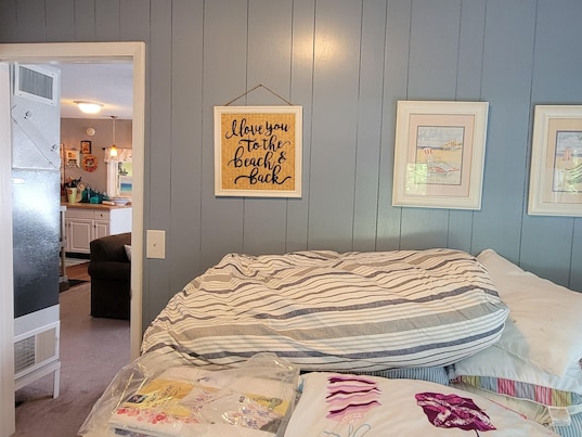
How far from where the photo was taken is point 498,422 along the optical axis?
78cm

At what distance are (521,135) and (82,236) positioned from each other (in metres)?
6.12

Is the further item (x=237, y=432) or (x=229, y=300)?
(x=229, y=300)

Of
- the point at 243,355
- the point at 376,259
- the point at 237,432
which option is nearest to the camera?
the point at 237,432

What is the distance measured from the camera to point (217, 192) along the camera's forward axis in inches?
63.2

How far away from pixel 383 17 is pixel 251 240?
1025mm

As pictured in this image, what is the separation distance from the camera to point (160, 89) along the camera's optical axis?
5.26ft

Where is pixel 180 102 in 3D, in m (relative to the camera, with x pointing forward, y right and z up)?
(1.60, -0.46, 0.49)

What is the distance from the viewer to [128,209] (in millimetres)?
6277

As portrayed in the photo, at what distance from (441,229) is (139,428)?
1.25 metres

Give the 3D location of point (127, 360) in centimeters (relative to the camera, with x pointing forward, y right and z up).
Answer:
(286, -123, -107)

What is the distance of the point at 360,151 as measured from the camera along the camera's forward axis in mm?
1540

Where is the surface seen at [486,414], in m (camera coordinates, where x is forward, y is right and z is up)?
(0.80, 0.41, -0.41)

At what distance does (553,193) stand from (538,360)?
758 mm

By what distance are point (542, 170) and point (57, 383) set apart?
2.84m

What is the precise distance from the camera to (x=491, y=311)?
980 millimetres

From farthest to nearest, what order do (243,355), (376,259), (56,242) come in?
(56,242) → (376,259) → (243,355)

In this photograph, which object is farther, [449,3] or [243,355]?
[449,3]

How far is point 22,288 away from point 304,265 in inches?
66.3

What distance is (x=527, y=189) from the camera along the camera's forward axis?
4.89ft

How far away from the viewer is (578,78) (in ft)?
4.75

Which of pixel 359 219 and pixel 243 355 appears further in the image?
pixel 359 219

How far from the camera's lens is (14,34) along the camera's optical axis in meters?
1.68
